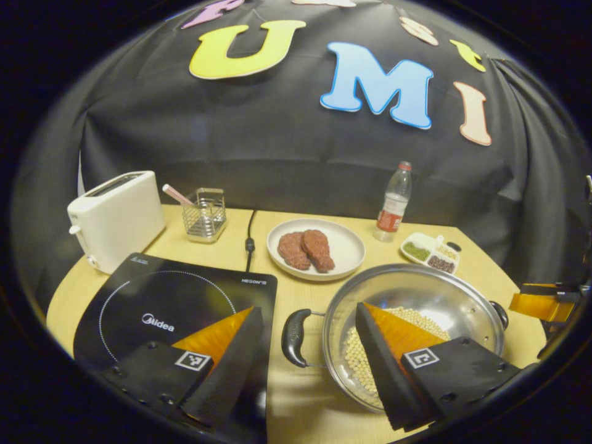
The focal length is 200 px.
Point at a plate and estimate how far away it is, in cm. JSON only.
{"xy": [346, 247], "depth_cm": 45.4}
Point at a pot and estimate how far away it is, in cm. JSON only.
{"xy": [407, 285], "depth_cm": 28.3}
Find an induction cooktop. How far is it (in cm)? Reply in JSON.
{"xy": [163, 298], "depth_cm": 20.1}
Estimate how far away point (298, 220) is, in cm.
50.5
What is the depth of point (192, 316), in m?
0.19
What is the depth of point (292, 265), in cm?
36.4
